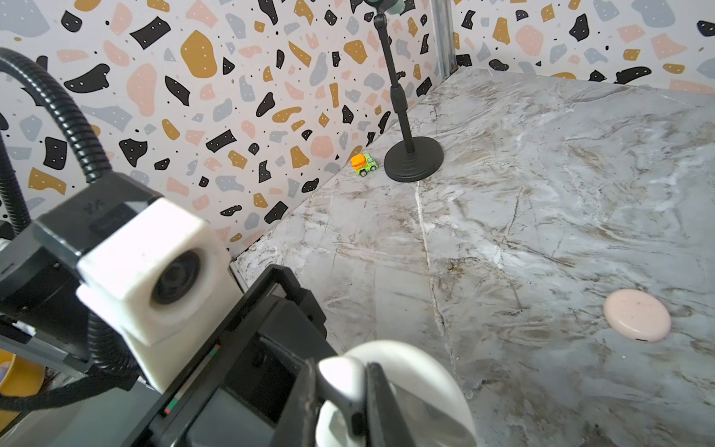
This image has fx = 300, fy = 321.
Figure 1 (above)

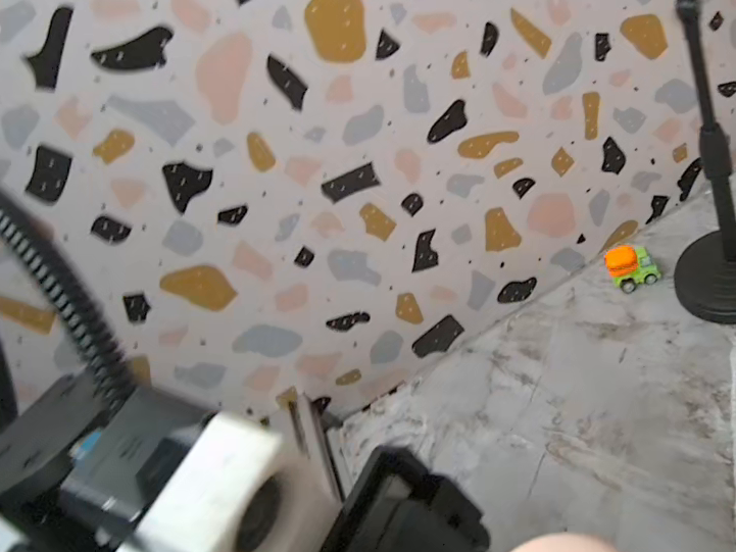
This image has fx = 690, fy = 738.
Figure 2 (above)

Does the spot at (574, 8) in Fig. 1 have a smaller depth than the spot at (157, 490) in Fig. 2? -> no
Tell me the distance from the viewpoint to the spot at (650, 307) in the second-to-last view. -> 32.3cm
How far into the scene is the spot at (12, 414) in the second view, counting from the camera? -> 33.3cm
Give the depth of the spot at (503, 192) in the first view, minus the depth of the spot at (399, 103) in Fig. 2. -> -16.3cm
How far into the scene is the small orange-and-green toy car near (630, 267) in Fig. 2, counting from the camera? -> 61.8cm
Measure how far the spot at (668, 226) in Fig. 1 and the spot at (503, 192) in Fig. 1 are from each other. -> 18.3cm
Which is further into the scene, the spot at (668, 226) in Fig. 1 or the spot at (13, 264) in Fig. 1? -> the spot at (668, 226) in Fig. 1
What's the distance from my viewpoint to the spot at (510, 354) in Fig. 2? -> 65.0cm
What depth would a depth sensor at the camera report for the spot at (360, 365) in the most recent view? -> 75.5cm
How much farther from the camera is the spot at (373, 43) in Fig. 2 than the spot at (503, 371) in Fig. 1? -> 28.4cm
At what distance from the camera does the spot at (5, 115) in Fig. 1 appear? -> 37.6cm
